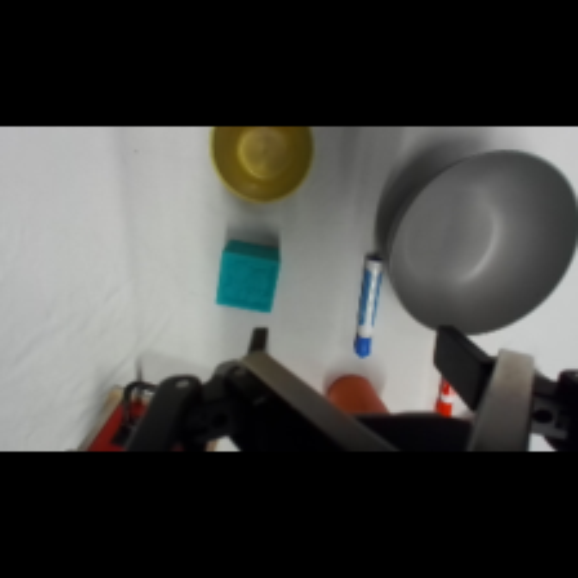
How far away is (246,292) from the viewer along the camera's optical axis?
1.018 ft

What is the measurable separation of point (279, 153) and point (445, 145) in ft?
0.545

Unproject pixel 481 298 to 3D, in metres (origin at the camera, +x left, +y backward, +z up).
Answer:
(-0.215, -0.351, -0.006)

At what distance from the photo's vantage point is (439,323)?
331mm

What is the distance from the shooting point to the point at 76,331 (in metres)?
0.369

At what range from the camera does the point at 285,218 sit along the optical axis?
0.333 meters

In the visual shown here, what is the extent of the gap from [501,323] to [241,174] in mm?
313

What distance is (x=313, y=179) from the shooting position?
0.320 m

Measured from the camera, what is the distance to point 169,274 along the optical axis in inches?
13.76

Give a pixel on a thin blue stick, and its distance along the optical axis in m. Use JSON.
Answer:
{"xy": [367, 308], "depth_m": 0.359}

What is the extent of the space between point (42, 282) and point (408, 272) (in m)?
0.408

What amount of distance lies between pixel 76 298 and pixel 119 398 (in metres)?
0.137

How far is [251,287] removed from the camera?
308mm

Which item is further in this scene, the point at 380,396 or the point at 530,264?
the point at 380,396

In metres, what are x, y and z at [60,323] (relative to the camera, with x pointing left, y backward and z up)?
(0.268, -0.365, -0.036)

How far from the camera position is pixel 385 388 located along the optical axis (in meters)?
0.416

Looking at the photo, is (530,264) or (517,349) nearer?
(530,264)
